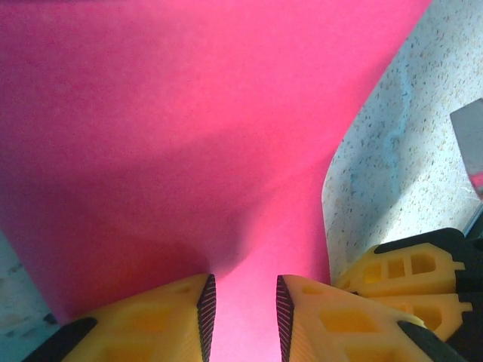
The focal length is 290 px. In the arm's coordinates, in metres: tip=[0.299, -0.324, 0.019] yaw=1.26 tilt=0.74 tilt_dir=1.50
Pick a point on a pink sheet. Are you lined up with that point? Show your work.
Pink sheet: pixel (173, 130)
Spot straight below the gripper: (231, 277)
Gap right in the picture ≈ -0.018 m
Gap up in the picture ≈ 0.051 m
Picture right, in the arm's axes = (cos(yaw), sin(yaw)) = (cos(1.26), sin(1.26)) = (0.306, 0.952)
Picture up, in the arm's axes = (-sin(yaw), cos(yaw)) = (-0.952, 0.306)
Move = gap right · picture right + gap up · picture up = -0.018 · (0.306, 0.952) + 0.051 · (-0.952, 0.306) = (-0.054, -0.002) m
Goal = tip + move = (0.299, -0.324) + (-0.054, -0.002) = (0.245, -0.326) m
Length of the move = √((-0.054)² + (-0.002)²) = 0.054 m
Lined up (within 0.02 m)? 0.054 ≥ 0.02, so no
